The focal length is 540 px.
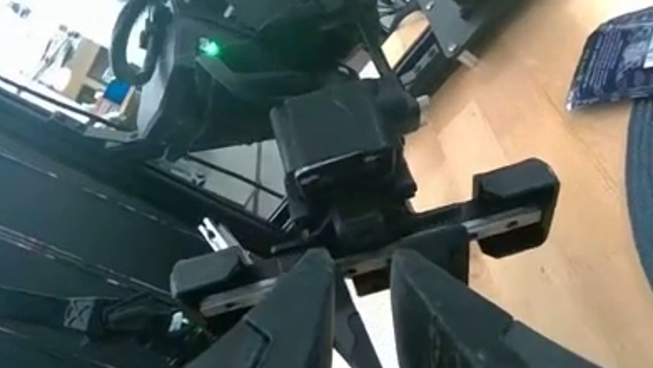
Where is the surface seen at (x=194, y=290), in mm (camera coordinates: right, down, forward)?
(-58, 47, 238)

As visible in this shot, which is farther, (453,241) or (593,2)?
(593,2)

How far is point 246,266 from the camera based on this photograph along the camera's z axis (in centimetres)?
24.6

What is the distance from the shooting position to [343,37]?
317 mm

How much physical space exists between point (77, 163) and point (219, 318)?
376mm

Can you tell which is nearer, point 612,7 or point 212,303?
point 212,303

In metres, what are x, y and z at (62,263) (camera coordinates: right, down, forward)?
(-1.168, 0.351, 2.383)

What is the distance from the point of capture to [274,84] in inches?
11.20

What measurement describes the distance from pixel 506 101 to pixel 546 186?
198 mm

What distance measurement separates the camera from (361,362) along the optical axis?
0.23 meters

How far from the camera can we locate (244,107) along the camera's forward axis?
0.28 metres

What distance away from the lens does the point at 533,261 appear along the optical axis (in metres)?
0.33

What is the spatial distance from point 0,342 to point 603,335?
7.556ft

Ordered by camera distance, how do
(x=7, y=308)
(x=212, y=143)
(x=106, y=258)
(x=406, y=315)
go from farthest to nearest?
(x=106, y=258) → (x=7, y=308) → (x=212, y=143) → (x=406, y=315)

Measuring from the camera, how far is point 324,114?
221 millimetres

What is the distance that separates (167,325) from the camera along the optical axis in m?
0.75

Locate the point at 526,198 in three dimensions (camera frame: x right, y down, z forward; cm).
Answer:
(9.0, 0.6, 24.4)

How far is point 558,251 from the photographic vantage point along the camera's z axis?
1.033 ft

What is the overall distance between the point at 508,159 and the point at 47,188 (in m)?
2.66

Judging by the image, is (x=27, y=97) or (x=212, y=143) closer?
(x=212, y=143)

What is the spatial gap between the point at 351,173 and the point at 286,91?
0.266 feet

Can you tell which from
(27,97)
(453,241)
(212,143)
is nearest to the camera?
(453,241)

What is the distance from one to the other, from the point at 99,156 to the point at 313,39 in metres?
0.33
